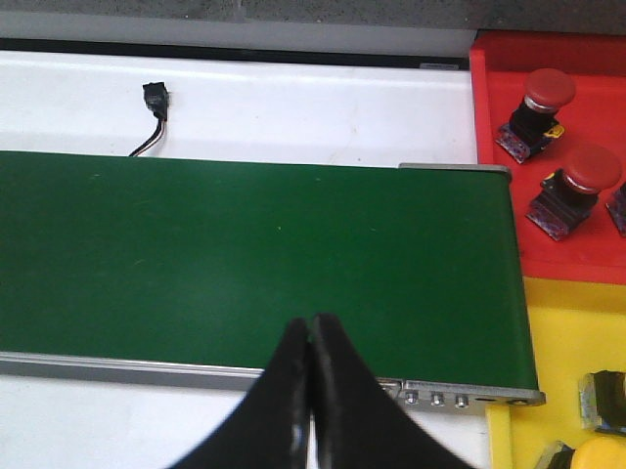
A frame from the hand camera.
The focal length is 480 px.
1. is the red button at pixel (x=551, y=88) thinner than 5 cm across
yes
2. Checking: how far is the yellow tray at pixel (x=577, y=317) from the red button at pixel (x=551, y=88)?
17.0 cm
